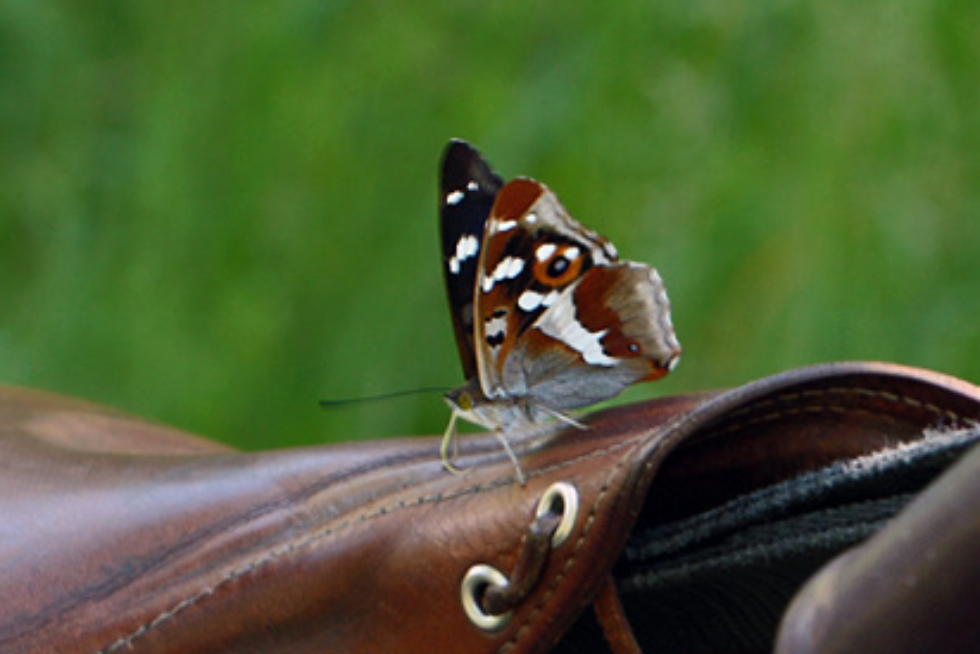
The actual length of the butterfly wing seen at [467, 246] is close to four centimetres.
The brown leather bicycle saddle has a depth from the camera of fifty centimetres.
Taking depth into account, the brown leather bicycle saddle seen at [93, 588] and the butterfly seen at [541, 307] are eight centimetres apart.
In camera coordinates, the butterfly wing seen at [467, 246] has a depth of forty-nine centimetres.
